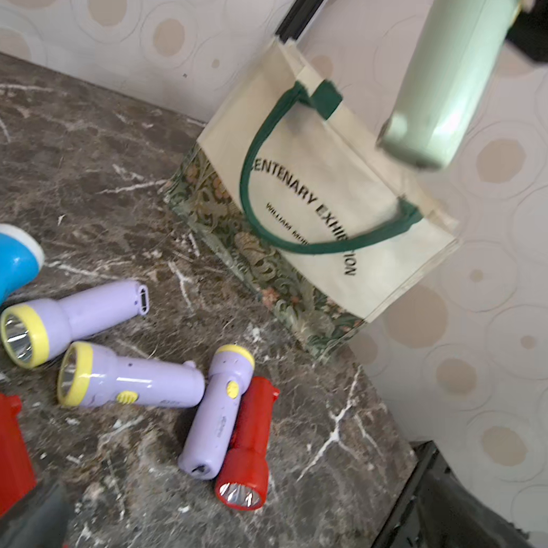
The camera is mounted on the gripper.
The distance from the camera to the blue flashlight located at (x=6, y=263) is twenty-seven centimetres.
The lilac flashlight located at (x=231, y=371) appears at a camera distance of thirty-five centimetres.
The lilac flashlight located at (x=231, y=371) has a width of three centimetres.
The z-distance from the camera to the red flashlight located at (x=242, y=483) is twenty-nine centimetres.
